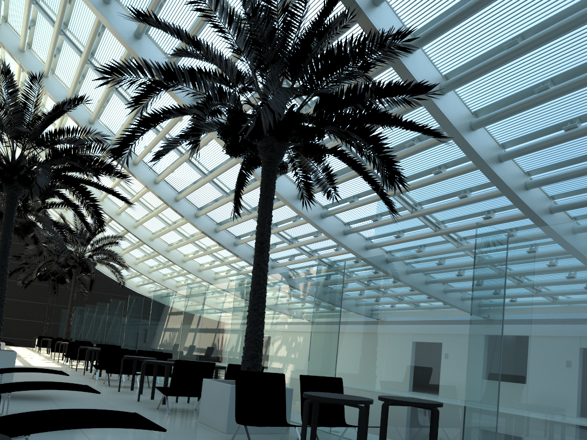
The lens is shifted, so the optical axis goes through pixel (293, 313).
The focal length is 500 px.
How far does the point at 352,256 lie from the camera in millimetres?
18042

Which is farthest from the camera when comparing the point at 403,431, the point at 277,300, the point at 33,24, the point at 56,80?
the point at 56,80

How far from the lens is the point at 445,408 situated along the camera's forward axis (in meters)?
5.77

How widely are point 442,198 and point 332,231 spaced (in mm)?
3772

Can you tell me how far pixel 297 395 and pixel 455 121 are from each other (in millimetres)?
5761

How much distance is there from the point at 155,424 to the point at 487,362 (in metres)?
3.32

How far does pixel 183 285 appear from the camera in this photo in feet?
99.7

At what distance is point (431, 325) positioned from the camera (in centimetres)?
612

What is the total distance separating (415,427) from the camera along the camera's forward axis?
6132 mm

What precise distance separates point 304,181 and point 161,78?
3.58 metres

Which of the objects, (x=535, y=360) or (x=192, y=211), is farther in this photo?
(x=192, y=211)

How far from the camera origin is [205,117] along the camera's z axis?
6.29 metres

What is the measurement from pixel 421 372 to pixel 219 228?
1450cm

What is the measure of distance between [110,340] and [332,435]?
14.4 m

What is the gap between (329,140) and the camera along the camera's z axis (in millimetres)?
12268

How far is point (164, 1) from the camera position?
36.9 ft

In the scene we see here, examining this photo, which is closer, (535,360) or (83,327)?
(535,360)

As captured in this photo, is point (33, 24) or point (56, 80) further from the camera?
point (56, 80)

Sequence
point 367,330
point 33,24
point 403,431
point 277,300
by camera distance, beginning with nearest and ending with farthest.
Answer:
point 403,431
point 367,330
point 277,300
point 33,24

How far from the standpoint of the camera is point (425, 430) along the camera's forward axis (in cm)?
600

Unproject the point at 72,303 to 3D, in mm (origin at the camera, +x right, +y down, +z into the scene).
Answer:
(-10462, -427, 23662)

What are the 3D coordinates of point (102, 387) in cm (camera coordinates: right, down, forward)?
(-428, 168, 1123)

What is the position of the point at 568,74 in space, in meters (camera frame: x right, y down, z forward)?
(4.44, -3.86, 8.07)
